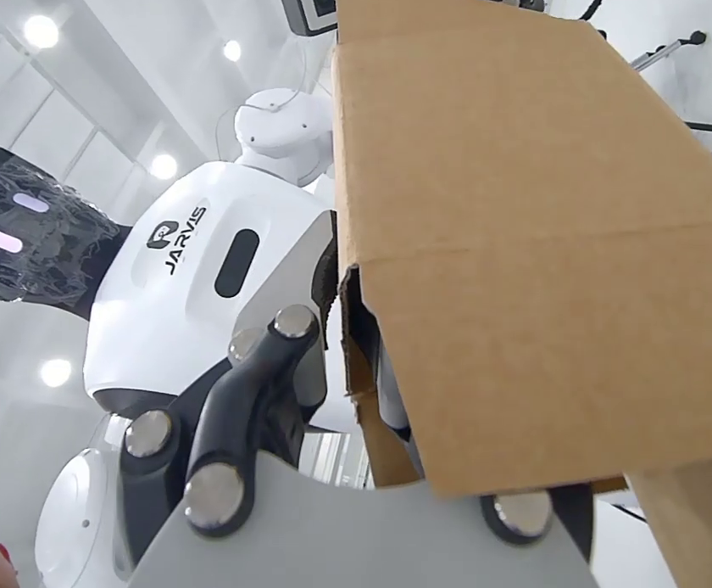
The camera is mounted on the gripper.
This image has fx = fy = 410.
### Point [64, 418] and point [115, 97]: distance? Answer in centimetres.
311.4 centimetres

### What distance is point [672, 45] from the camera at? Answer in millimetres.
1775 millimetres

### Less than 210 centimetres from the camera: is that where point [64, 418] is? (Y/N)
N

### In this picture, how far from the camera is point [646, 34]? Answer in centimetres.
205.5 centimetres

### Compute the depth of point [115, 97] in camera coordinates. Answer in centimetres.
386.1 centimetres

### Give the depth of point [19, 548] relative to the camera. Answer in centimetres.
378.4 centimetres

